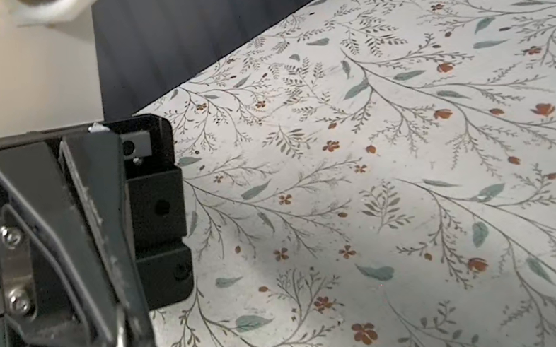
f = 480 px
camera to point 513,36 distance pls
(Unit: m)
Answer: Roughly 0.586 m from the viewpoint.
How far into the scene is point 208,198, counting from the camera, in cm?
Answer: I'd say 53.5 cm.
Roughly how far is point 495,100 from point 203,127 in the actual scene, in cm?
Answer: About 31.1 cm apart.
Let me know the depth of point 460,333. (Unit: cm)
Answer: Looks like 38.4 cm.
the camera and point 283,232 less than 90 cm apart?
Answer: yes
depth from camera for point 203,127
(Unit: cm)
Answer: 63.3 cm.
